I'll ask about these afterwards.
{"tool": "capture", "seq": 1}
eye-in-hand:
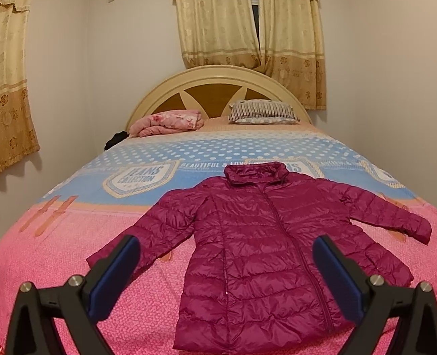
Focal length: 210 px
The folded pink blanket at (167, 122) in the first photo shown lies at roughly 1.49 m from the camera.
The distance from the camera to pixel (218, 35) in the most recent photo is 1.66 m.
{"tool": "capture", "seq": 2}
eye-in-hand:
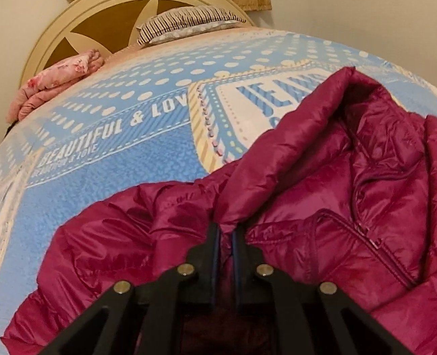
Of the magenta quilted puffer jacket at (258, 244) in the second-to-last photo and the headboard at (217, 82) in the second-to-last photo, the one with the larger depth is the headboard.
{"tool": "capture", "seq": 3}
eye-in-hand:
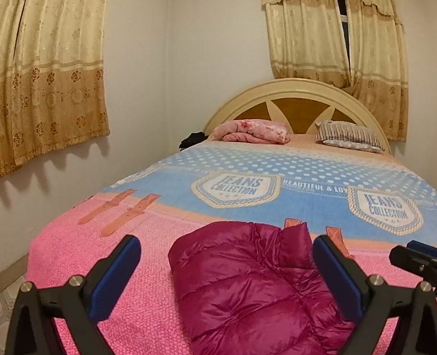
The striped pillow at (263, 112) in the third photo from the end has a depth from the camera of 1.67 m.
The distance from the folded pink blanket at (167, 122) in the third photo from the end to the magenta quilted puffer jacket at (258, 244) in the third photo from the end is 1.31 m.
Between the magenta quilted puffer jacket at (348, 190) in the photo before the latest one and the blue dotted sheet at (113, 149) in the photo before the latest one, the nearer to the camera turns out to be the magenta quilted puffer jacket.
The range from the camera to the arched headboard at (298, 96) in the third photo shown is 1.69 m.
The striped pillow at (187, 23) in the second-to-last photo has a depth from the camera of 0.89 m.
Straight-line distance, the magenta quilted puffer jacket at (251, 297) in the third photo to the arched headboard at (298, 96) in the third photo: 1.85 m.
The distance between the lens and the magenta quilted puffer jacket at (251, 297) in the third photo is 0.23 m.
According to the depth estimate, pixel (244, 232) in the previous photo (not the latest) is 0.10 m from the camera.
